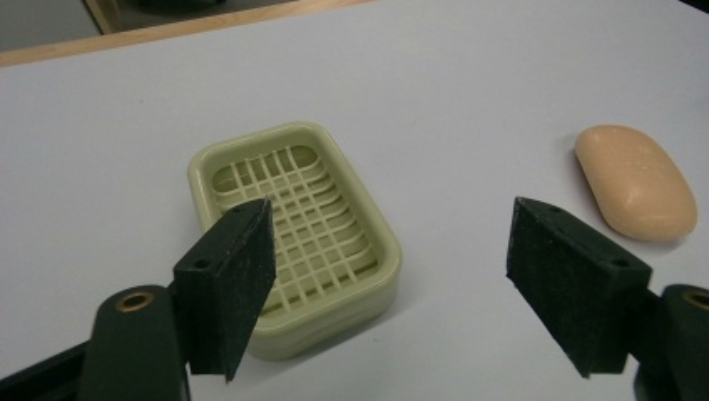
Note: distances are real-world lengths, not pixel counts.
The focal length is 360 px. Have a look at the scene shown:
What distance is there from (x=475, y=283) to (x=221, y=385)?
0.448 ft

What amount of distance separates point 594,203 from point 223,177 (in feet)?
0.773

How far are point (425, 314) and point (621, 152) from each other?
0.552ft

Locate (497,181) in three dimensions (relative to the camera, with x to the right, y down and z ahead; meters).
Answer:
(0.097, -0.012, 0.243)

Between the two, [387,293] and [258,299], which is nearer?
[258,299]

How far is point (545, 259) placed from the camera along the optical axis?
0.083 meters

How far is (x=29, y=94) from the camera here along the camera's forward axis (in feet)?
0.914

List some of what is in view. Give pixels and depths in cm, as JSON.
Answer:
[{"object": "soap dish", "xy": [293, 229], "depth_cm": 19.4}]

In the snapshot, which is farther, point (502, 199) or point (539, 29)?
point (539, 29)

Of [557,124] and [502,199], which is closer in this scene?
[502,199]

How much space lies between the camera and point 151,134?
257 mm

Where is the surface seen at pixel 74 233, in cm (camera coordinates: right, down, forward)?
(-16.0, 1.9, 20.6)

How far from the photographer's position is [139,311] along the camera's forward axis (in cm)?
6.2

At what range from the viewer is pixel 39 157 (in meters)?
0.240

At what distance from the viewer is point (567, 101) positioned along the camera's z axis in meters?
0.301

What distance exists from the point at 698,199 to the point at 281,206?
272 mm

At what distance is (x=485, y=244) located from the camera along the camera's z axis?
21.2 cm

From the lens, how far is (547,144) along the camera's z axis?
0.877 ft
